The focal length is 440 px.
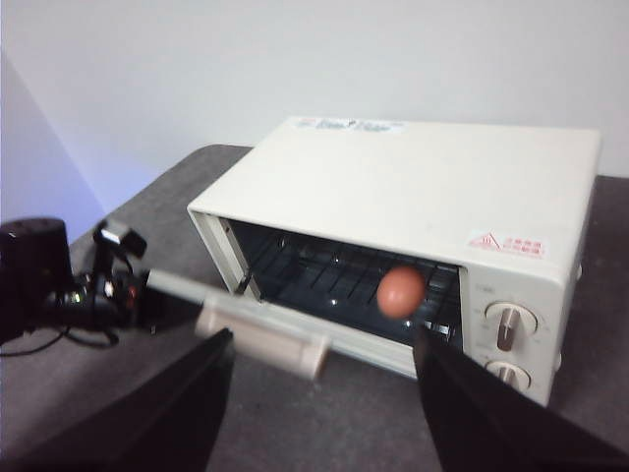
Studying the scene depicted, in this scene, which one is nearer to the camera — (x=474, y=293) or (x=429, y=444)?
(x=474, y=293)

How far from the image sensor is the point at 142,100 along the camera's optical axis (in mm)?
1078

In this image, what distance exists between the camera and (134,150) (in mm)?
1229

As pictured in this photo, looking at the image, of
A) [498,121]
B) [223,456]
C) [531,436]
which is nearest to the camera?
[531,436]

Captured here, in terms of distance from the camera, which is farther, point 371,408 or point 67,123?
point 67,123

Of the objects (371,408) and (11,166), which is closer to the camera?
(371,408)

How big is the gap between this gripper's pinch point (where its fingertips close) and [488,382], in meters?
0.047

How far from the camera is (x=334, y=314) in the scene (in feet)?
1.804

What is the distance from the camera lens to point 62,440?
0.233 feet

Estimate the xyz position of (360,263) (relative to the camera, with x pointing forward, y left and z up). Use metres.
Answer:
(0.596, -0.051, -0.038)

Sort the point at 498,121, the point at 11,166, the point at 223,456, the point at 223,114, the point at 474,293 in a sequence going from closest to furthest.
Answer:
1. the point at 474,293
2. the point at 223,456
3. the point at 498,121
4. the point at 223,114
5. the point at 11,166

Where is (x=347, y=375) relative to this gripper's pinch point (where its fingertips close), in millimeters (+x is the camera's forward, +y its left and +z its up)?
(381, -28, -130)

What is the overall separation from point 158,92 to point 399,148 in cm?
76.7

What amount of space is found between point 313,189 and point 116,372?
1.214ft

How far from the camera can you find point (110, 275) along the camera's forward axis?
51.6cm

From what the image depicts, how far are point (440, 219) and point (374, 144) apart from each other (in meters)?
0.158

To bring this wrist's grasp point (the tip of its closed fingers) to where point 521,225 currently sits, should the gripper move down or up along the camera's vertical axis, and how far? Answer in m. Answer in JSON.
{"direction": "up", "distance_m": 0.036}

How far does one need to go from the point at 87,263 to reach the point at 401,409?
39.5 cm

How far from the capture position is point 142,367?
576mm

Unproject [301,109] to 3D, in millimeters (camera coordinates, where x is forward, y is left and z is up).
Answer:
(865, 41, 244)

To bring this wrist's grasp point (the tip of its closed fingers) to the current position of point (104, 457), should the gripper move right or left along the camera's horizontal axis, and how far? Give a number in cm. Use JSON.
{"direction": "left", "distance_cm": 3.3}

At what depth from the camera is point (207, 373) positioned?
9.9 cm

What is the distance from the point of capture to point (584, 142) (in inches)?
15.95

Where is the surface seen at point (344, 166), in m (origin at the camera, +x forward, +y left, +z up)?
(0.461, -0.023, 0.071)

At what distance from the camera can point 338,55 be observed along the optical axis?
2.456 ft

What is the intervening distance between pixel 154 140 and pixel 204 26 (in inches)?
16.01

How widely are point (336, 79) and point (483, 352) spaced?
561mm
